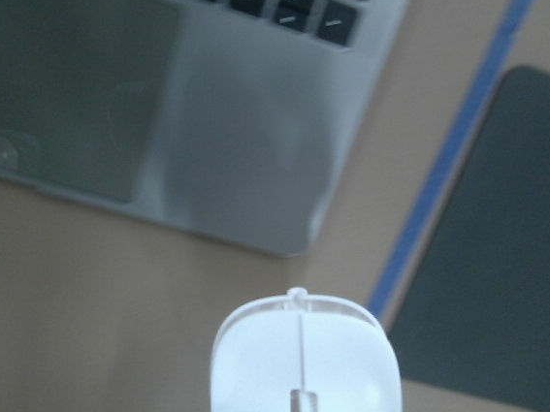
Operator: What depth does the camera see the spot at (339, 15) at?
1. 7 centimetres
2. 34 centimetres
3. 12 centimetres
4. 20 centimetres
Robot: 4.
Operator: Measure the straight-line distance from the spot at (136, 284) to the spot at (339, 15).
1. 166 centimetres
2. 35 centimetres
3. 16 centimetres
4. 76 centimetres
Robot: 3.
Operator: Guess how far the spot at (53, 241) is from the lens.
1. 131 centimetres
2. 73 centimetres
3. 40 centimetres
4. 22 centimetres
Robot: 4.
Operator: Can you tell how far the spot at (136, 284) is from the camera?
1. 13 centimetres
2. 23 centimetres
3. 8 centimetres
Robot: 2.
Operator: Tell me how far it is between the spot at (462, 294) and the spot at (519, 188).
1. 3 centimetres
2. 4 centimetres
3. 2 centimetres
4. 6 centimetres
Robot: 4.
